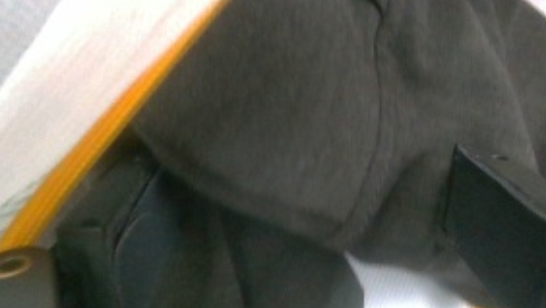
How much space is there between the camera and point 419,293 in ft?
0.44

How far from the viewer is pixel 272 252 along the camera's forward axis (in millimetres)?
102

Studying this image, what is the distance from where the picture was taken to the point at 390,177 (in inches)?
3.88

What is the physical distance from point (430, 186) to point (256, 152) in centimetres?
4.3

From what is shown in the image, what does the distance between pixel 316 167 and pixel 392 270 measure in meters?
0.06

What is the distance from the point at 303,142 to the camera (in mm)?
92

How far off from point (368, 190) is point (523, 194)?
1.22 inches

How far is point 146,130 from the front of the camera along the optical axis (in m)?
0.09

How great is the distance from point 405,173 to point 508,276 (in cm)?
3.2

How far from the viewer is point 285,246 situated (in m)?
0.10

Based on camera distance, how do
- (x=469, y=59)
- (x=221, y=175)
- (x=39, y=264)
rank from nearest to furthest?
1. (x=39, y=264)
2. (x=221, y=175)
3. (x=469, y=59)

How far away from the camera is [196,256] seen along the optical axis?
0.10 meters

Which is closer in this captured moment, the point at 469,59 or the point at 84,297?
the point at 84,297

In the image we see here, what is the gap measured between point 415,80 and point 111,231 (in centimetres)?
8.5

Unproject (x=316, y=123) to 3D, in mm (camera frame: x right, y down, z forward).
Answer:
(10, -7, 93)

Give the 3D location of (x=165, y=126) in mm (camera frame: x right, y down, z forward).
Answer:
(-22, -6, 87)

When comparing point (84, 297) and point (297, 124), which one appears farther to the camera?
point (297, 124)

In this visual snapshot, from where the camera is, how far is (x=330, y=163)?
0.09m

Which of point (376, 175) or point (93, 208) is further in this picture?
point (376, 175)

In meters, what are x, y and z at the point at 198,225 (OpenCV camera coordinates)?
(-0.018, 0.017, 0.101)

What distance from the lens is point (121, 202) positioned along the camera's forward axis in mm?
74

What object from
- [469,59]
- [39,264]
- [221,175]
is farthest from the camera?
[469,59]

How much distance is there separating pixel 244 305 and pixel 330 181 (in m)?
0.04
